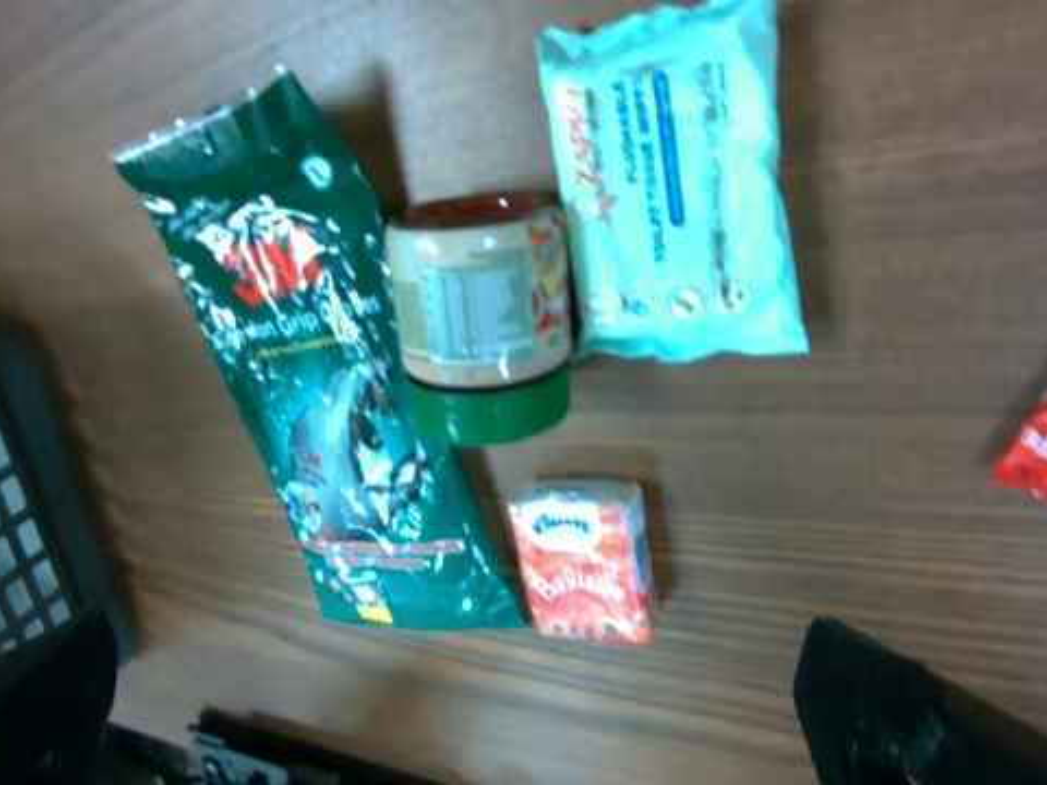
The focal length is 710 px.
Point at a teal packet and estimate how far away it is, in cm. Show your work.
Location: (659, 83)
Endpoints: (561, 195), (774, 175)
Apparent span = √((774 − 561)² + (195 − 175)²) = 214 px
True span ≈ 6.9 cm
Depth = focal length × true span / apparent span = 710 × 6.9 / 214 = 22.9 cm
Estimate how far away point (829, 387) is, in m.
0.261
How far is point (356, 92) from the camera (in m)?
0.307
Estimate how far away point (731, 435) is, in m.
0.286
